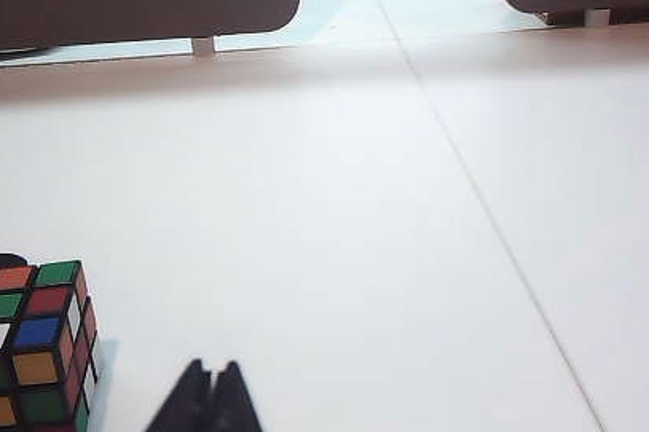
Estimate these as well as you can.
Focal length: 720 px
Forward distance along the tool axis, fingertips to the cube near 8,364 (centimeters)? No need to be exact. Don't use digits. twelve centimetres
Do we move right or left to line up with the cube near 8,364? left
